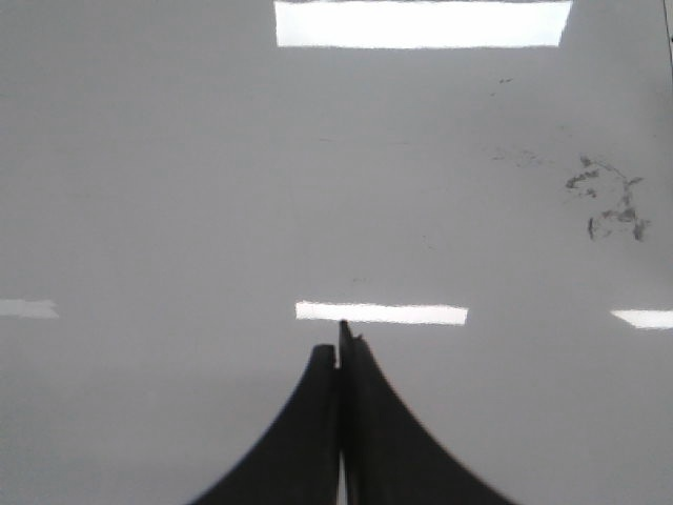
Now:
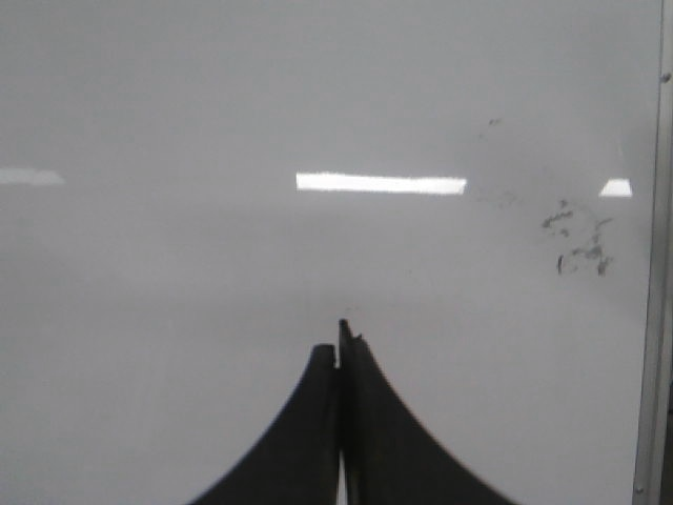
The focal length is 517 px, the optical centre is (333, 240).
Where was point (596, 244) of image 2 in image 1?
[628, 206]
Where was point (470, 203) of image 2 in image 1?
[485, 162]
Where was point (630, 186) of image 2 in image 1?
[657, 144]
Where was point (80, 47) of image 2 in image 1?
[88, 15]
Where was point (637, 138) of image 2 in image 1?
[655, 96]
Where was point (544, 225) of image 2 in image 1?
[567, 186]
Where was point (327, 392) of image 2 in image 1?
on the gripper
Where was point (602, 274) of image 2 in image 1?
[639, 238]
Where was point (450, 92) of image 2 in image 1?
[456, 53]
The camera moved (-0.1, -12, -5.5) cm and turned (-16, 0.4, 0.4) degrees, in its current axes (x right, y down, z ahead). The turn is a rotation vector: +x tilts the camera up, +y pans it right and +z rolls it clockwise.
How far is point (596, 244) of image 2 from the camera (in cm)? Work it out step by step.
Same point in image 1: (628, 206)
Lens distortion: small
Without the rotation = (628, 206) rotated by (16, -0.4, -0.4) degrees = (640, 52)
Parallax in y = 52 - 244 = -192 px
Pixels from centre = 52 - 240 = -188 px
Depth = (focal length * move down - pixels from centre * move ahead) / parallax = (517 * (-12) - (-188) * (-5.5)) / (-192) = (-6204 - 1034) / (-192) = -7238 / (-192) = 37.7 cm
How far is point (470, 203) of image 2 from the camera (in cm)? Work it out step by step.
Same point in image 1: (485, 162)
Lens distortion: small
Without the rotation = (485, 162) rotated by (16, -0.4, -0.4) degrees = (493, 3)
Parallax in y = 3 - 203 = -200 px
Pixels from centre = 3 - 240 = -237 px
Depth = (focal length * move down - pixels from centre * move ahead) / parallax = (517 * (-12) - (-237) * (-5.5)) / (-200) = (-6204 - 1303.5) / (-200) = -7507.5 / (-200) = 37.5 cm
